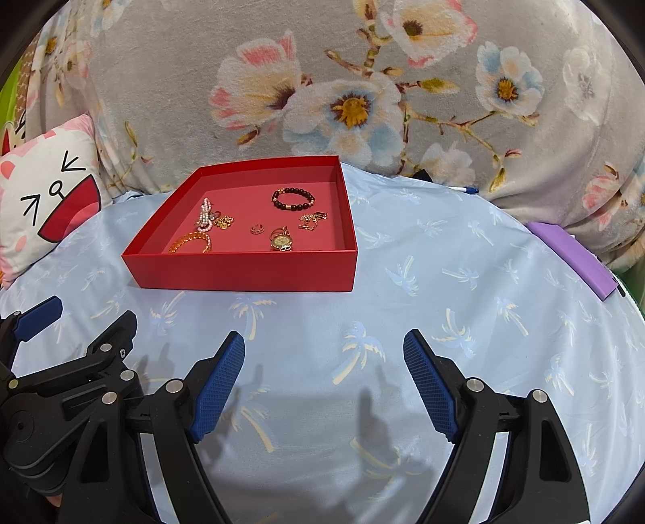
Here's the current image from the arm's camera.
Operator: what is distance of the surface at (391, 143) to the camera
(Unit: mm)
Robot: Its depth is about 416 millimeters.
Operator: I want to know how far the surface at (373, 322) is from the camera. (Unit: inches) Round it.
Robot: Approximately 8 inches.
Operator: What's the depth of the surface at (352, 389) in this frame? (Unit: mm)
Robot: It's roughly 155 millimeters from the lens.
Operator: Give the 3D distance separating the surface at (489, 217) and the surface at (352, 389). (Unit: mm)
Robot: Approximately 380 millimeters.
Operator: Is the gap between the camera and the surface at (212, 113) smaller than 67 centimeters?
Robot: yes
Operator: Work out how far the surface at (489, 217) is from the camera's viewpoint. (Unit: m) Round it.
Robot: Maybe 0.36 meters.
